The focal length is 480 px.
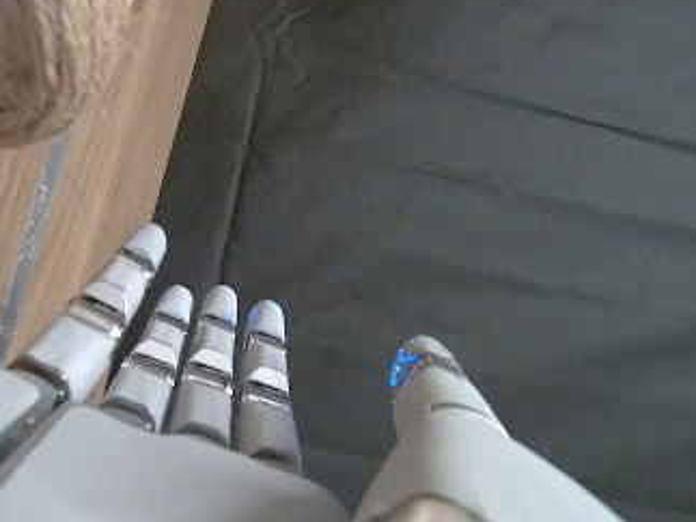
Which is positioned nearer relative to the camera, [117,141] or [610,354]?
[117,141]

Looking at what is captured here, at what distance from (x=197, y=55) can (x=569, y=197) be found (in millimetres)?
429

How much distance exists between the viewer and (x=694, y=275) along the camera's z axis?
2.085 ft

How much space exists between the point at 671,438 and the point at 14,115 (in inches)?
27.33

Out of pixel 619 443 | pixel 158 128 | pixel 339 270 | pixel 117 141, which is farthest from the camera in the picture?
pixel 619 443

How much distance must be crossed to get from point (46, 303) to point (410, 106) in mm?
434

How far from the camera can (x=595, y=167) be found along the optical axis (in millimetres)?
618

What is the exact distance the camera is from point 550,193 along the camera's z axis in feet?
1.973

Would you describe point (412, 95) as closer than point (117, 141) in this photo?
No

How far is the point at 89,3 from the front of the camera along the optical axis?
3.61 inches

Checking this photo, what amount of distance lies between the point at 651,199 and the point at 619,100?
0.106 meters

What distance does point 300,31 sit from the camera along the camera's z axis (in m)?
0.552

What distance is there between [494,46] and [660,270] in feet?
0.953

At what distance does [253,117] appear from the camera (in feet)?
1.724

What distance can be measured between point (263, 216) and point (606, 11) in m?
0.432

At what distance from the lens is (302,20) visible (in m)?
0.555

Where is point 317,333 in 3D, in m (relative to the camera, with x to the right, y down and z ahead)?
(-0.035, 0.072, 0.514)

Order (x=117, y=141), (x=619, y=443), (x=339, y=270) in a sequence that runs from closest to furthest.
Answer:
(x=117, y=141)
(x=339, y=270)
(x=619, y=443)

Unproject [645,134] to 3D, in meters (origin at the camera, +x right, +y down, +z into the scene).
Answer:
(0.309, -0.120, 0.638)

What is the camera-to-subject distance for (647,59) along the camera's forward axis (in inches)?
25.56

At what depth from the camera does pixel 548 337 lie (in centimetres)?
58.3

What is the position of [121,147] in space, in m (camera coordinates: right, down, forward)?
(-0.166, -0.077, 0.333)

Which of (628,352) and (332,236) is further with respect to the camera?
(628,352)
